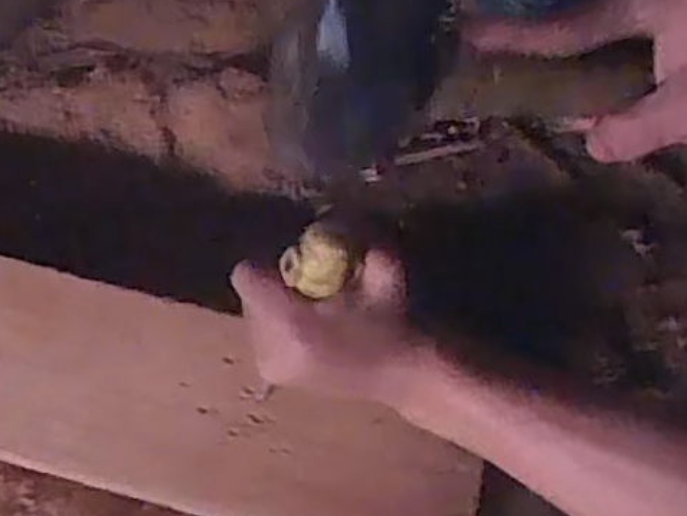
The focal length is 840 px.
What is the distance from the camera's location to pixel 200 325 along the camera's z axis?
534 millimetres

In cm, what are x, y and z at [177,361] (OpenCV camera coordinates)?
(-10.4, 6.4, 52.6)

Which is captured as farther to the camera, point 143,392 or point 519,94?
point 143,392

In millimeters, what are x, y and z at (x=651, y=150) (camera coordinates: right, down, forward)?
(119, -42, 332)

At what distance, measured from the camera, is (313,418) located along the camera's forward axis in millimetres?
525

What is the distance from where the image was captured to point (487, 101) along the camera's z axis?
0.312 m

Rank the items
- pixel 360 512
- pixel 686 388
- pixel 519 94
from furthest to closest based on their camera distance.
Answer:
pixel 686 388, pixel 360 512, pixel 519 94

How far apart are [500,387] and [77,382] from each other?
277mm

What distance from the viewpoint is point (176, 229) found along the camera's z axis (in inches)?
25.45

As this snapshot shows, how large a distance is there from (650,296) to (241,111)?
33.9 centimetres

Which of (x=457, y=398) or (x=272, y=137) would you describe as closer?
(x=457, y=398)

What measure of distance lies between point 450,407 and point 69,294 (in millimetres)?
272

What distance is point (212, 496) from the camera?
0.502 metres

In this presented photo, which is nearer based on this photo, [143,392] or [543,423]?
[543,423]

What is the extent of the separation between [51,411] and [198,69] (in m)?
0.283

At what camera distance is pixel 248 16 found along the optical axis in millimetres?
686

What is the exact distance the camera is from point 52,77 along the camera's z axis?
0.651 meters

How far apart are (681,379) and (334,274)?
37.1 centimetres

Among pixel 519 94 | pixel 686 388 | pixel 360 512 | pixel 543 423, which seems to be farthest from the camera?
pixel 686 388

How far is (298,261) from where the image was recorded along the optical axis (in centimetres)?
35.9

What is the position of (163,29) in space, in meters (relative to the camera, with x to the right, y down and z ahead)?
(-0.151, -0.191, 0.681)

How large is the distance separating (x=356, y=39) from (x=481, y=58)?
0.398 m

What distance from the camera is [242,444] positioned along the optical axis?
515 millimetres
